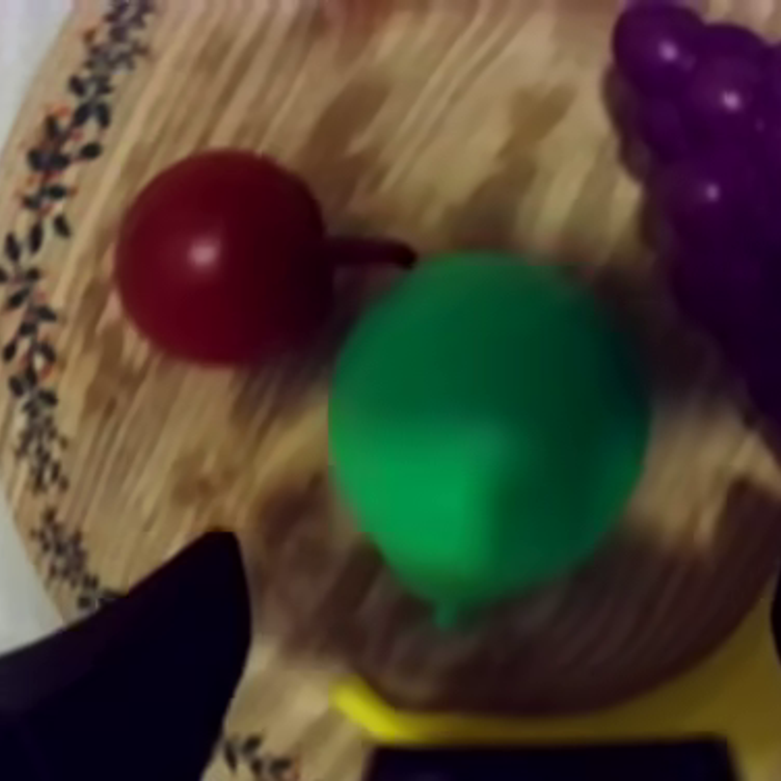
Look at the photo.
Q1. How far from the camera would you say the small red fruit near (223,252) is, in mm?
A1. The small red fruit near (223,252) sits about 158 mm away.

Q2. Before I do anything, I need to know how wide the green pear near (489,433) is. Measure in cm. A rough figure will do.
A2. Roughly 6 cm.

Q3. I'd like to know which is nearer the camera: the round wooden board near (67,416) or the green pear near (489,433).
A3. Looks like the green pear.

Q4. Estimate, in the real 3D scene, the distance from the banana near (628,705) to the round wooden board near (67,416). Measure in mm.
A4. That's roughly 187 mm.

